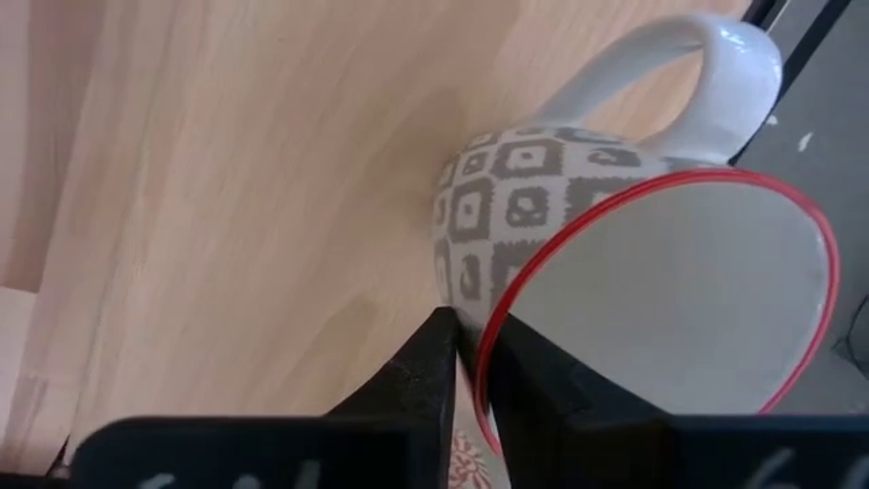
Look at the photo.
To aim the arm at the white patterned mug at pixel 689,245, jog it 5.0 cm right and 2.0 cm up.
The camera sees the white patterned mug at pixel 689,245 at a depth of 10.3 cm.
